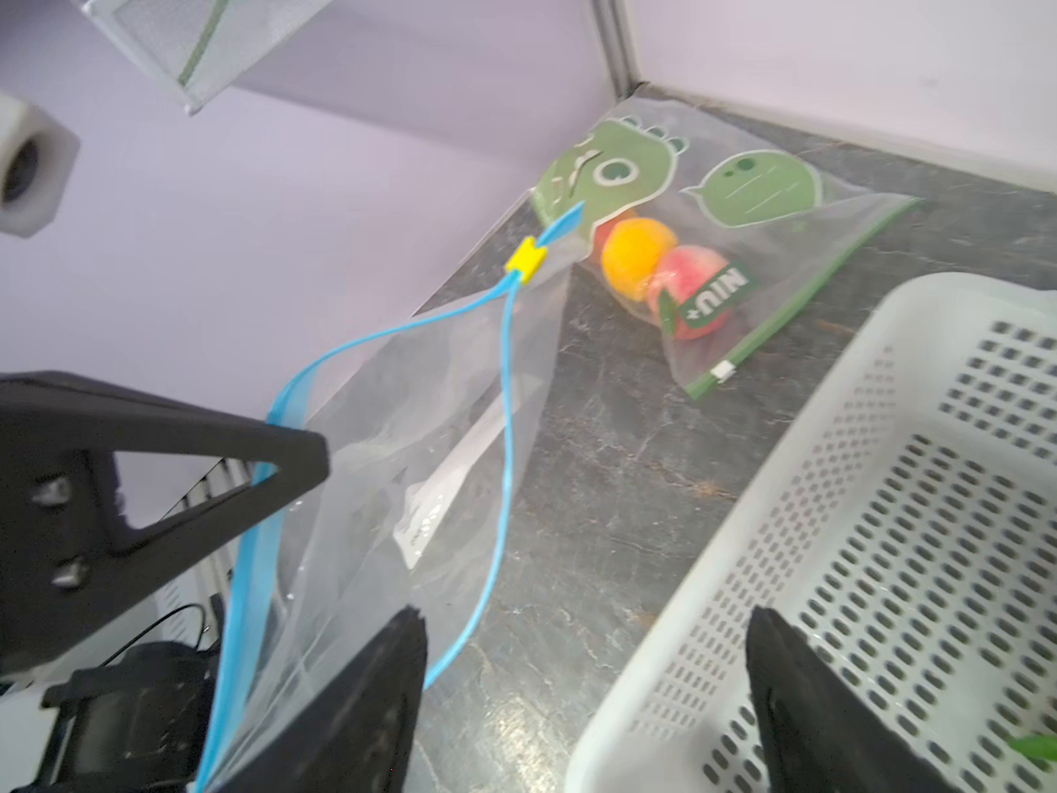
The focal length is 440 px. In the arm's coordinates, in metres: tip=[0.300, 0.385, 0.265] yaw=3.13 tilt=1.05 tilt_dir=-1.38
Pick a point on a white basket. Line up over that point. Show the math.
White basket: at (985, 472)
Going straight down, the gripper lands at: (695, 665)
Error right in the picture: about 0.192 m
Error up in the picture: about 0.103 m
Picture right, in the arm's axes = (cos(yaw), sin(yaw)) = (cos(3.13), sin(3.13)) = (-1.000, 0.012)
Picture up, in the arm's axes = (-sin(yaw), cos(yaw)) = (-0.012, -1.000)
Move = error right * picture right + error up * picture up = 0.192 * (-1.000, 0.012) + 0.103 * (-0.012, -1.000) = (-0.193, -0.101) m
Goal = tip + move = (0.300, 0.385) + (-0.193, -0.101) = (0.107, 0.284) m
Distance to move = sqrt((-0.193)^2 + (-0.101)^2) = 0.218 m
Already lined up (within 0.02 m)? 0.218 >= 0.02, so no
